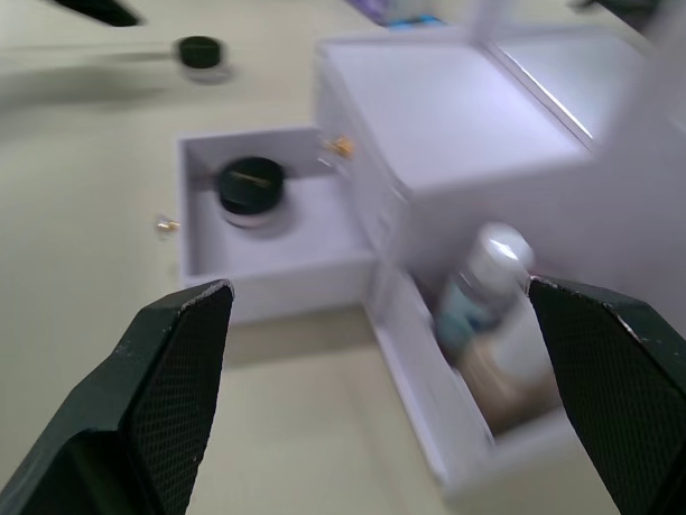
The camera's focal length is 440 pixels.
For this image, determine the depth of the spot at <445, 53>.
A. 7.3 inches B. 12.8 inches C. 40.3 inches D. 22.7 inches
=> B.
Along the viewing direction, how far away is the spot at <437, 370>?
A. 9.0 inches B. 19.1 inches
=> A.
I want to know how far the spot at <324, 126> is from the spot at <488, 30>.
A. 10.4 inches B. 5.9 inches
=> B.
is the spot at <370, 419> nearer to camera compared to the spot at <488, 30>
A. No B. Yes
=> B.
Please tell me the depth of the spot at <410, 125> as seen from the camera.
A. 15.0 inches B. 10.1 inches C. 22.4 inches
=> B.
